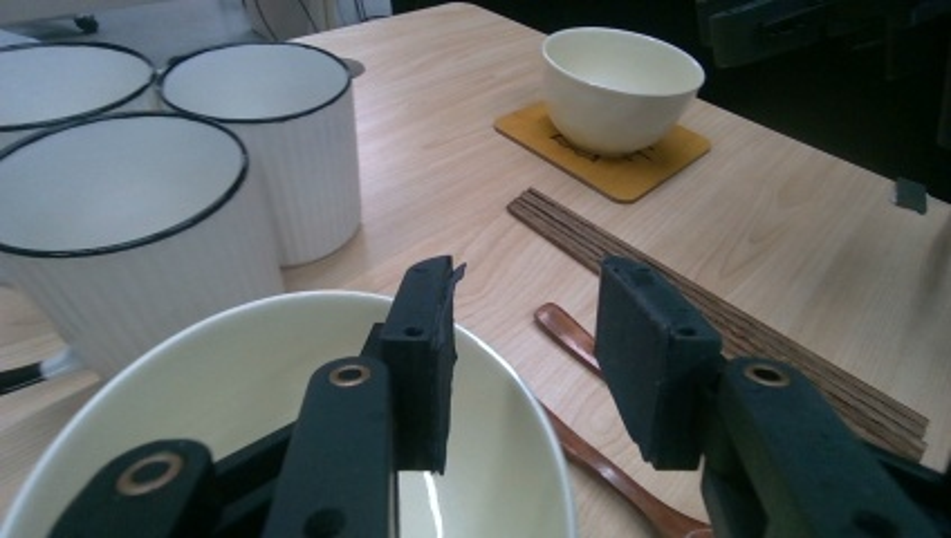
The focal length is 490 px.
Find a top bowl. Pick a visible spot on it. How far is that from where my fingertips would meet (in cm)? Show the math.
Where the fingertips would meet: pixel (518, 301), depth ≈ 11.4 cm
Top bowl: pixel (606, 70), depth ≈ 41.5 cm
Ahead = object depth − fingertip depth = 41.5 − 11.4 = 30.1 cm
Right of the fingertips ≈ 10.2 cm
Down from the fingertips ≈ -17.7 cm
Total distance = √(ahead² + right² + down²) = √(30.1² + 10.2² + (-17.7)²) = 36.4 cm
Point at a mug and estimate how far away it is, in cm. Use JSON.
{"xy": [272, 88], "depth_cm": 27.2}
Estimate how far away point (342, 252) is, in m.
0.289
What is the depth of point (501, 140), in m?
0.395
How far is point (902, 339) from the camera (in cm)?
28.0
